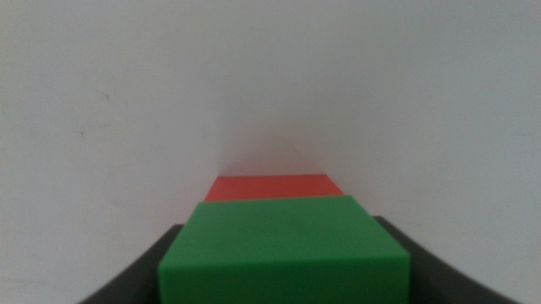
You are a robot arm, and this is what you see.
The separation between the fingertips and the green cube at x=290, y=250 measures 3.0cm.
